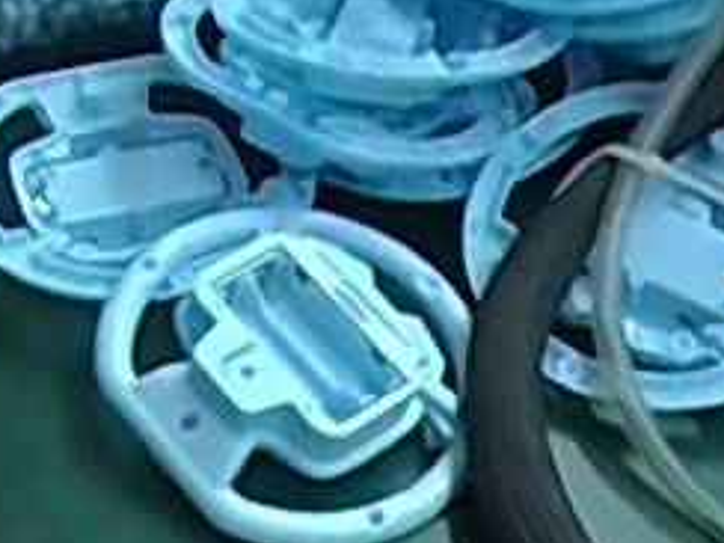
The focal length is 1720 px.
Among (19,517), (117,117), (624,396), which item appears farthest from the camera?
(117,117)

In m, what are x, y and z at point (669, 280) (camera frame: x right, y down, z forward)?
(0.086, 0.003, 0.492)

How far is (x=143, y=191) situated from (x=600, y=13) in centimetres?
14.3

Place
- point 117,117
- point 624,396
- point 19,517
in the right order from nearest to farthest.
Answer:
point 19,517, point 624,396, point 117,117

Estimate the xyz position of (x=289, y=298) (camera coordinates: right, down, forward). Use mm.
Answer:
(-19, 7, 456)

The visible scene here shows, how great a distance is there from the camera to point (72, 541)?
1.389 ft

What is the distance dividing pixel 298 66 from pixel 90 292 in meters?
0.092

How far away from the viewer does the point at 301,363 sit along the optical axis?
0.447 meters

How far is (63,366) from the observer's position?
0.462 metres

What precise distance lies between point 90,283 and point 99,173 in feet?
0.207

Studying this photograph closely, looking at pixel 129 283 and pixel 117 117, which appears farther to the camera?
pixel 117 117

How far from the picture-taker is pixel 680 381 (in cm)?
46.6

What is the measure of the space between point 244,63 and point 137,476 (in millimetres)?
134

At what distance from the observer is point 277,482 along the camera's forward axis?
0.431 metres

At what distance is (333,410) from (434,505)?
0.119ft

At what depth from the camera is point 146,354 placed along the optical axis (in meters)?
0.446

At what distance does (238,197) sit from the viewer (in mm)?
506

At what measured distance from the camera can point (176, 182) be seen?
515mm

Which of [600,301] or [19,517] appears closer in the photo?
[19,517]

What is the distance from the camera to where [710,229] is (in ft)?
1.636

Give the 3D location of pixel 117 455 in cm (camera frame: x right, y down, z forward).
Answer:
(-6.4, 4.8, 44.5)

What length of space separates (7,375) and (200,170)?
3.69 inches

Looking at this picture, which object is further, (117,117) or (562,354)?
(117,117)
